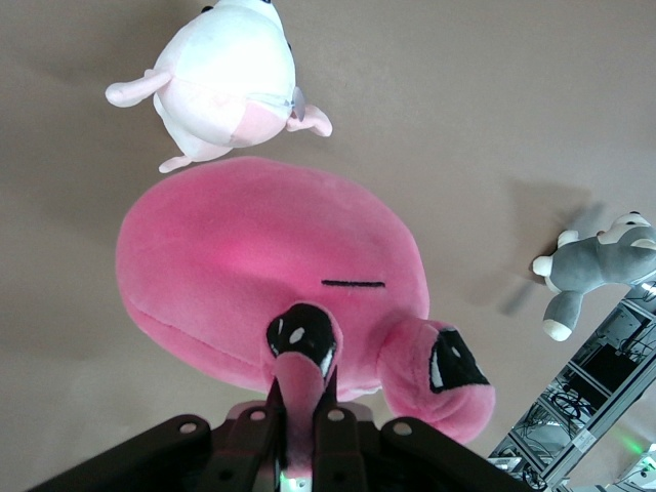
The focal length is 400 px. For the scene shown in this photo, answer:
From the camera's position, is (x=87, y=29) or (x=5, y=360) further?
(x=5, y=360)

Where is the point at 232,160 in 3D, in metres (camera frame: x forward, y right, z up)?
(0.207, -0.052, 0.047)

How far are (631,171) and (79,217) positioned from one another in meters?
0.936

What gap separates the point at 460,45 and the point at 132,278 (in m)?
0.492

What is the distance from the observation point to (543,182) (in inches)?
26.96

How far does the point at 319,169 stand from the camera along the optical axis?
50.6cm

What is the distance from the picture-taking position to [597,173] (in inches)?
28.89

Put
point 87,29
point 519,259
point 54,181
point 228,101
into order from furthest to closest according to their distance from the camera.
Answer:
point 519,259 > point 54,181 > point 87,29 > point 228,101

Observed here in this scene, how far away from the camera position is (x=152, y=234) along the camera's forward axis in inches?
7.29

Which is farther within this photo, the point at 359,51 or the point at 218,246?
the point at 359,51

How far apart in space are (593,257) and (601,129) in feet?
0.751

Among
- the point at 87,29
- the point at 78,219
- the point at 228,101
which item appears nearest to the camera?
the point at 228,101

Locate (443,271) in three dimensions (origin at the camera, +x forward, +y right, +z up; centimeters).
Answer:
(68.8, 19.4, -3.6)

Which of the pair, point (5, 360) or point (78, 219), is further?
point (5, 360)

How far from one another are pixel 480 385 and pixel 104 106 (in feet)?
1.336

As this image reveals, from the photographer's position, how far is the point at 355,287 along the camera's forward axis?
0.606 ft

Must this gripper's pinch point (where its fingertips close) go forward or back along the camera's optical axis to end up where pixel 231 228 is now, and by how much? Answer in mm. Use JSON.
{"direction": "forward", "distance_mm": 19}

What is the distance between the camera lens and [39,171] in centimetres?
38.6

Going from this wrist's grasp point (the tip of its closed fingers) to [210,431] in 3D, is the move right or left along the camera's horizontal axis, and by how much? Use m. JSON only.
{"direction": "left", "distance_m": 0.025}

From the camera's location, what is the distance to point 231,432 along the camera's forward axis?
11.2cm

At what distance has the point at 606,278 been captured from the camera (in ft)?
2.382

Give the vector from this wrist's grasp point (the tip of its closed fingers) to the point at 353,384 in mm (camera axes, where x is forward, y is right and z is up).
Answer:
(19, 20, 0)

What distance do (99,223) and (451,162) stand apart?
0.467m

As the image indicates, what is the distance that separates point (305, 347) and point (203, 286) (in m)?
0.062

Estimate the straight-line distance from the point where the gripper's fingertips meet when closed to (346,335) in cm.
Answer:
3.4

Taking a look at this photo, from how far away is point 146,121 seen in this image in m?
0.402

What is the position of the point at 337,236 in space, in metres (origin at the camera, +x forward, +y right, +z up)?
(0.189, 0.003, 0.007)
